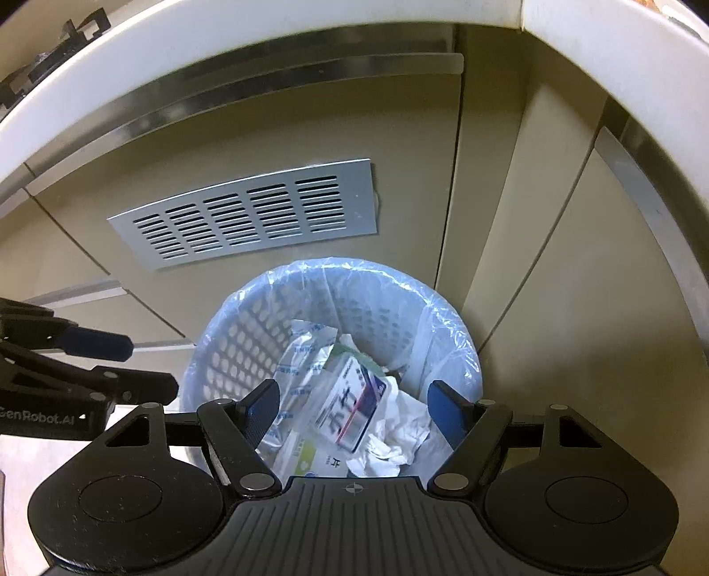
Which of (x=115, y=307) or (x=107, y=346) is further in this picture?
(x=115, y=307)

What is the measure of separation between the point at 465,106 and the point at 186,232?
24.1cm

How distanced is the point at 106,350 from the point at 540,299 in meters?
0.297

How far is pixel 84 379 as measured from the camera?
0.320ft

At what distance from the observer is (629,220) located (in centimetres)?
10.0

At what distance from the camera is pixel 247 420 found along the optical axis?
0.299 ft

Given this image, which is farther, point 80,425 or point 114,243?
point 114,243

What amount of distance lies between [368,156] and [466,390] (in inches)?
7.19

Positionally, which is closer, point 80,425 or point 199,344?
point 80,425

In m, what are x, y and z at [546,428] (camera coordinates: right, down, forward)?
(0.051, 0.032, 0.071)

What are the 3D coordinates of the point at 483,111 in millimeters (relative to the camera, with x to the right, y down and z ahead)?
(86, -126, 174)

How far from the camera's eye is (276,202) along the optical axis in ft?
0.790

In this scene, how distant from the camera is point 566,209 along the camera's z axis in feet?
0.503

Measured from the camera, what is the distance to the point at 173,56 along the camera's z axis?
110mm

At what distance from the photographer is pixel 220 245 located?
27.9cm

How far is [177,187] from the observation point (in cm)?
21.3

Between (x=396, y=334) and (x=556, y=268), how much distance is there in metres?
0.177

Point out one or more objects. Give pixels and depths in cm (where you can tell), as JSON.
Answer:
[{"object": "bin", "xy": [448, 319], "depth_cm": 25.5}, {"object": "vent", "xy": [248, 212], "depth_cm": 24.8}, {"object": "box", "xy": [352, 409]}]
